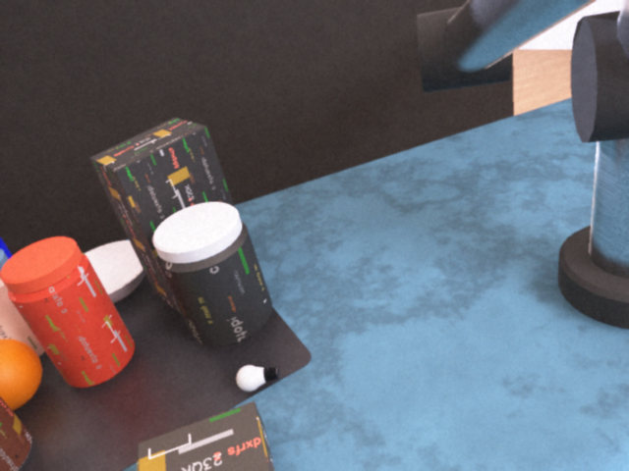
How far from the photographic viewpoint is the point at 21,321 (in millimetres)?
527

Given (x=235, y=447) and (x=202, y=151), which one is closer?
(x=235, y=447)

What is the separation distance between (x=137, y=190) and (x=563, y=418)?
1.278ft

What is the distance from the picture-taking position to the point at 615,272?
0.429 m

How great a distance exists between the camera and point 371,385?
436mm

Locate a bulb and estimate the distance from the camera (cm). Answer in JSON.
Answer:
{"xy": [256, 377], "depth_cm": 44.7}

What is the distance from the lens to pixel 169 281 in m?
0.475

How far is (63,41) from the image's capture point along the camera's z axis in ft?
2.547

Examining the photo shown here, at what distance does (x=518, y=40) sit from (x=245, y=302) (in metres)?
0.324

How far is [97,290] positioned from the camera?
477 mm

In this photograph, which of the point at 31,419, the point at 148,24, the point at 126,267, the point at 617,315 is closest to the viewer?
the point at 617,315

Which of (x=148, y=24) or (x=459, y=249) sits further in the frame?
(x=148, y=24)

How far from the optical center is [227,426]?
0.396 meters

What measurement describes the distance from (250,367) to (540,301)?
25.6cm

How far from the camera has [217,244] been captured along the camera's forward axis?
0.454 metres

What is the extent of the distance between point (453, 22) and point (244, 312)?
346mm

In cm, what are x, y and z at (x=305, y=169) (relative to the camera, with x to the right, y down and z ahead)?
(-1.7, -11.9, 97.3)

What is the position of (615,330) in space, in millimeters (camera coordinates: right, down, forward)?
(238, 75, 430)
